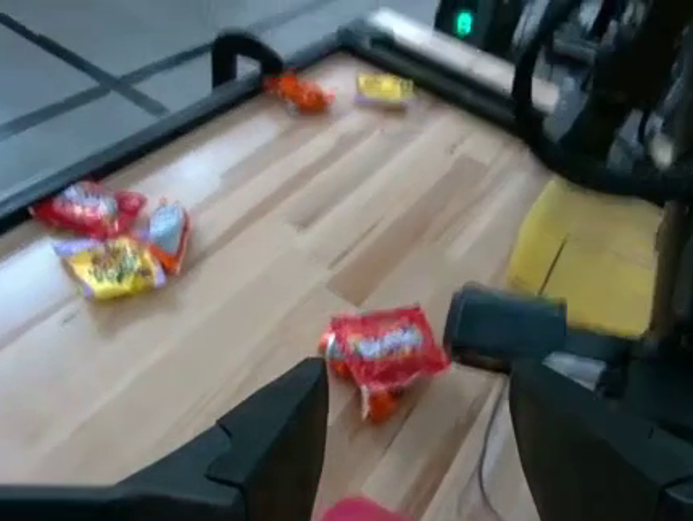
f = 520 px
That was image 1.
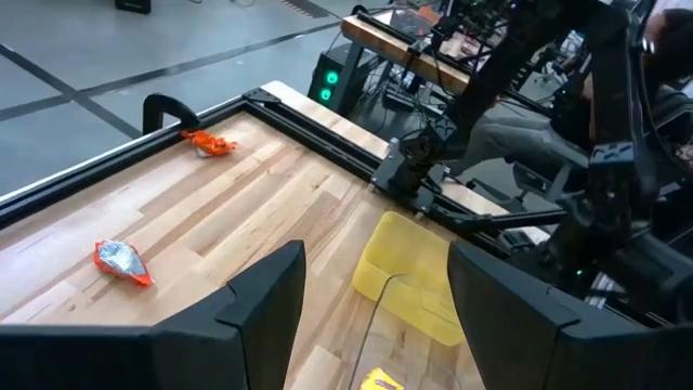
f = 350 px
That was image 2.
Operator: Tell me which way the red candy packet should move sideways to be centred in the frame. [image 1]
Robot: right
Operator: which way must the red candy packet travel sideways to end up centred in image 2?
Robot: right
